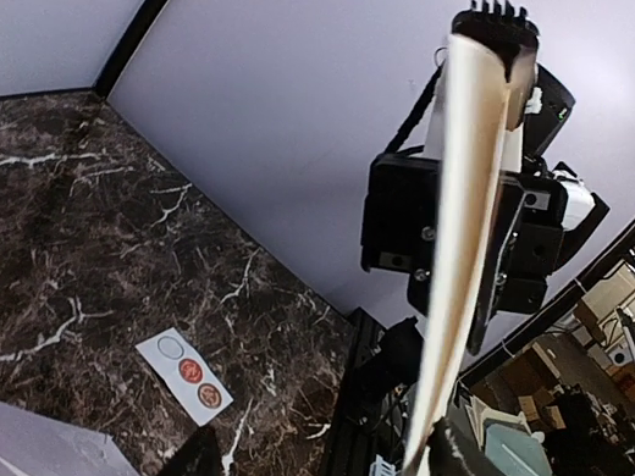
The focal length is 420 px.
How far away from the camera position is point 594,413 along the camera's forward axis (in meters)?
2.75

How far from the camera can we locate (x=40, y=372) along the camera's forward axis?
0.32 m

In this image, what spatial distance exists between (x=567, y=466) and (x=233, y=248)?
351.2 centimetres

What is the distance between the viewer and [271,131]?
30.22 inches

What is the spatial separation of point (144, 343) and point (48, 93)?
1.660 ft

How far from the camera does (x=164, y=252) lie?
569mm

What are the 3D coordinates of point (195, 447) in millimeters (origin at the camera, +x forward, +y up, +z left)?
(80, -45, 26)

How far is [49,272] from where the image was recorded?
40.1cm

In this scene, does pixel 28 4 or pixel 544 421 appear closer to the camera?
pixel 28 4

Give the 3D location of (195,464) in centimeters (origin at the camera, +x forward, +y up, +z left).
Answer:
(7.4, -4.6, 2.5)

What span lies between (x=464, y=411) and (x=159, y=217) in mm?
721

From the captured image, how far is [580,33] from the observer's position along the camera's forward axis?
22.84 inches

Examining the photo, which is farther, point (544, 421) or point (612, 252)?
point (544, 421)

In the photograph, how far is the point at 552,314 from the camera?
0.76m

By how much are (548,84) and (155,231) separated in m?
0.54

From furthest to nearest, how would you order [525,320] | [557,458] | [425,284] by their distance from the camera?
[557,458] → [525,320] → [425,284]

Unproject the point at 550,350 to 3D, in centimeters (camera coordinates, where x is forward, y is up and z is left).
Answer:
(373.3, -117.2, -237.0)

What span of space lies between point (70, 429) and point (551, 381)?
400.2 cm

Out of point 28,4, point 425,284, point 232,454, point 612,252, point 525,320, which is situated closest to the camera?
point 425,284

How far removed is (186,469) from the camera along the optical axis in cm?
7.1

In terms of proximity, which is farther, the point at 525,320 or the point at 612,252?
the point at 525,320

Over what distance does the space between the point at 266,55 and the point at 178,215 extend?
1.099ft

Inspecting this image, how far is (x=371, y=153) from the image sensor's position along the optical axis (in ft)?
2.43
